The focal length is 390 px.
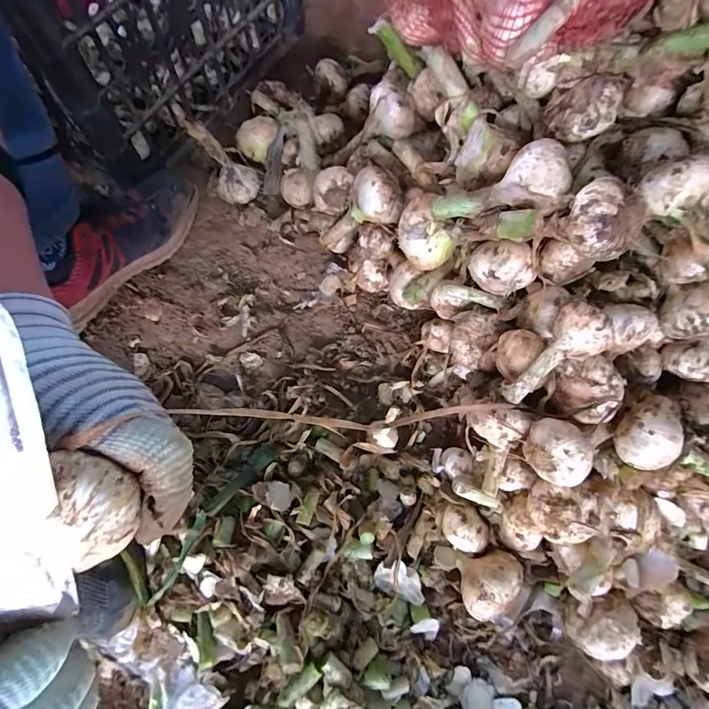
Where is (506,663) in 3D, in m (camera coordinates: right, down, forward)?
(0.142, 0.289, 0.364)

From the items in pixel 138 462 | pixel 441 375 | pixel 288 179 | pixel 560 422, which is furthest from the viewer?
pixel 288 179

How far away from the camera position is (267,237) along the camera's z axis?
1.747ft

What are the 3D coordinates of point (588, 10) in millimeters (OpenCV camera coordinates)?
(144, -212, 240)

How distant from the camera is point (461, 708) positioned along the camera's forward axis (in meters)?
0.349

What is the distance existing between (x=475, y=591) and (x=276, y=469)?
0.705 feet

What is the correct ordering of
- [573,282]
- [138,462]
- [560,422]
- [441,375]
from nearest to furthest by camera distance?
[138,462]
[560,422]
[573,282]
[441,375]

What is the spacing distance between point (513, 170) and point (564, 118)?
2.46 inches

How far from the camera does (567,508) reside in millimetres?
317

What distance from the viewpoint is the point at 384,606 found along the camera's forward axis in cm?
35.8

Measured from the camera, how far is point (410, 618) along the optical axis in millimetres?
370

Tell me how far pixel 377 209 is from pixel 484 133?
121mm

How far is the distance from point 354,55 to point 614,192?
56.1cm

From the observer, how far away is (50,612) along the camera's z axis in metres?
0.162

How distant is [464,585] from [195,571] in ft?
0.793

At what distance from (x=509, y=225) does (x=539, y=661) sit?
39.9 centimetres

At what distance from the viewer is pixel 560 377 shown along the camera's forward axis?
0.331 meters

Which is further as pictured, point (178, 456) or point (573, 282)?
point (573, 282)

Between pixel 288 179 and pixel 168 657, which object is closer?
pixel 168 657

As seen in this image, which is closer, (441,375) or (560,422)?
(560,422)

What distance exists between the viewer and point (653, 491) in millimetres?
334

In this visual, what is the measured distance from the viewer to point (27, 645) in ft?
0.504

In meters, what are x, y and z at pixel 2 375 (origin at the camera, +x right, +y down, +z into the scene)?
(-0.115, 0.007, 0.128)
